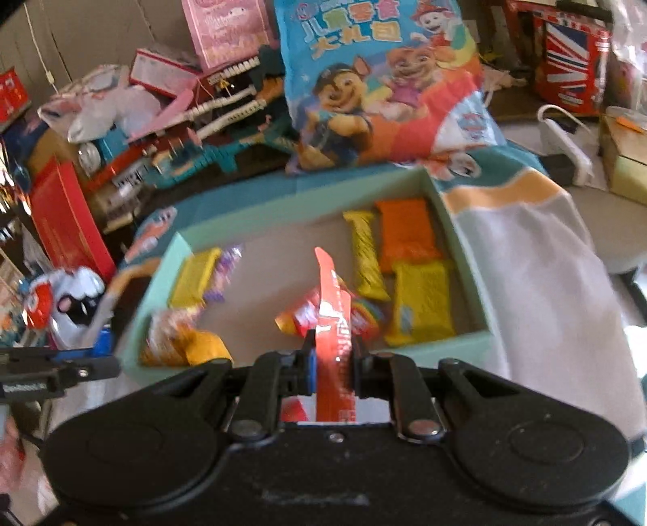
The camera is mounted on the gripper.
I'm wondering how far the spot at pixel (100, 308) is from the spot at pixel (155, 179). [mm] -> 343
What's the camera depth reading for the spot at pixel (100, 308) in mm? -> 482
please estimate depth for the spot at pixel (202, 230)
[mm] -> 426
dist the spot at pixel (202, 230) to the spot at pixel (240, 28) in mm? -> 602
